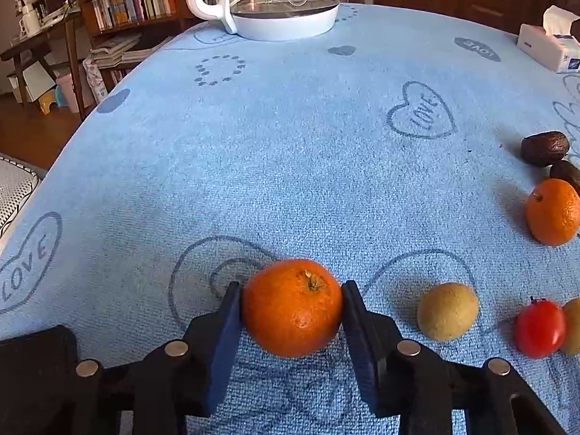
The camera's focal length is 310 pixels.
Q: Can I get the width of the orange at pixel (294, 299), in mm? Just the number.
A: 36
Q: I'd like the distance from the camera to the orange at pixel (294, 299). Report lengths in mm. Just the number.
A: 101
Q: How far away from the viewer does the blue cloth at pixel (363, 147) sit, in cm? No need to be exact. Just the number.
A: 20
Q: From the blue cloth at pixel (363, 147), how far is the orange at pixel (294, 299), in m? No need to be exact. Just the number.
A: 0.13
